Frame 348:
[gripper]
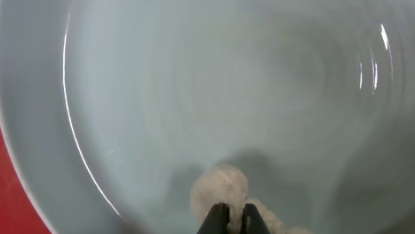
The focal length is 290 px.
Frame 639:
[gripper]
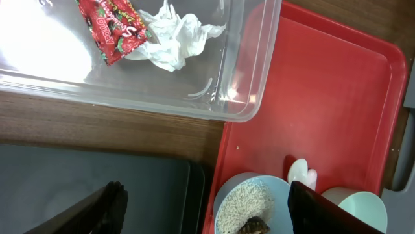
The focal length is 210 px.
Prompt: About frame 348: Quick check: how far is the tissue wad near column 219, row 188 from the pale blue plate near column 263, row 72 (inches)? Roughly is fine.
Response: around 2 inches

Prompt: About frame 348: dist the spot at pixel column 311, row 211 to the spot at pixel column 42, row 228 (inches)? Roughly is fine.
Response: around 4 inches

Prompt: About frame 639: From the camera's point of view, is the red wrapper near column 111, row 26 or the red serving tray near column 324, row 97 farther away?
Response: the red serving tray

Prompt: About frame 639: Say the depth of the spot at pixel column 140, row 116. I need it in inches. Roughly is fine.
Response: around 10 inches

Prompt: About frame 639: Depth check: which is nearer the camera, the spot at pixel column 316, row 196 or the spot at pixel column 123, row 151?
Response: the spot at pixel column 316, row 196

